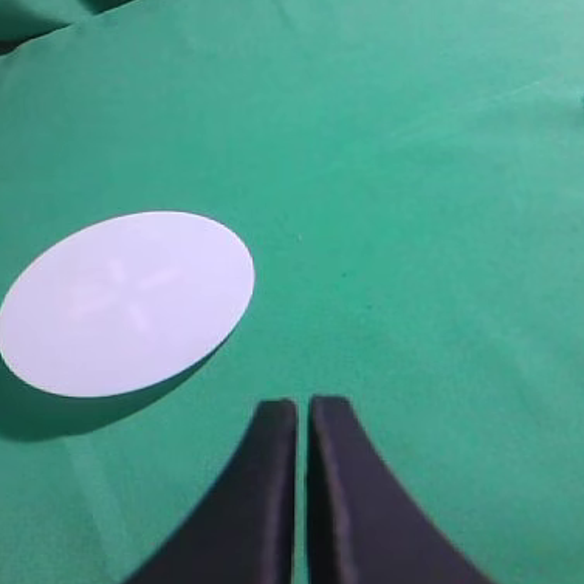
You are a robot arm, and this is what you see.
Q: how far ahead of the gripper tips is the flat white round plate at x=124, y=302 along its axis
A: 21 cm
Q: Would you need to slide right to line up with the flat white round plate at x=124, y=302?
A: no
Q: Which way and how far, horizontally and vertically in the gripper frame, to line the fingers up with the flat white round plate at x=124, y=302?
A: left: 8 cm / down: 7 cm
